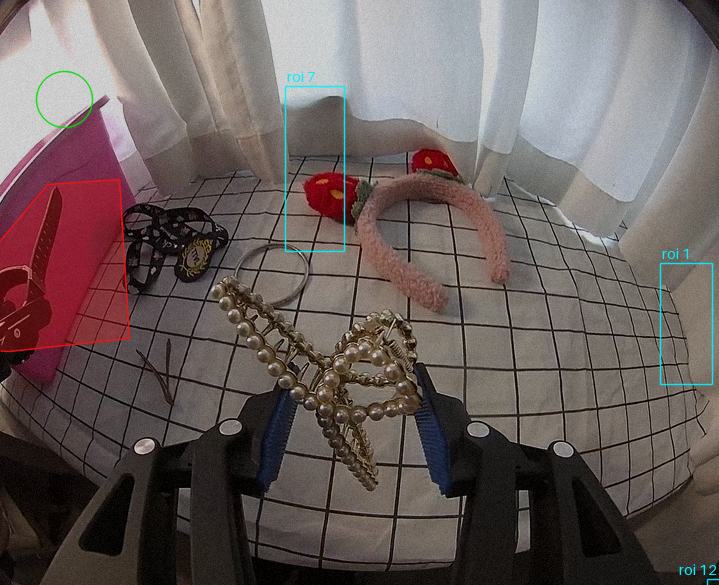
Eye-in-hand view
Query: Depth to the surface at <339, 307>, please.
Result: Roughly 25.1 cm.
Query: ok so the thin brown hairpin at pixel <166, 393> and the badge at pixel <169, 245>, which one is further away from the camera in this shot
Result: The badge.
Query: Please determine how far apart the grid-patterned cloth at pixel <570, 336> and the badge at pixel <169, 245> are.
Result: Roughly 43.7 cm.
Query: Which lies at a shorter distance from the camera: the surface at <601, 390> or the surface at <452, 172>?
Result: The surface at <601, 390>.
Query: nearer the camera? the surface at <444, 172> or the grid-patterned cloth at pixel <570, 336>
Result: The grid-patterned cloth at pixel <570, 336>.
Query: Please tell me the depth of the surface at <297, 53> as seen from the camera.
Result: Roughly 25.8 cm.
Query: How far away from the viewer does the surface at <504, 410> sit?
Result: Roughly 20.0 cm.
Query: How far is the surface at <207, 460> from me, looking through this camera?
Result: Roughly 5.9 cm.
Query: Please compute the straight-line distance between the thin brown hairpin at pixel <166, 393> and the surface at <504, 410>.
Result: Roughly 27.8 cm.
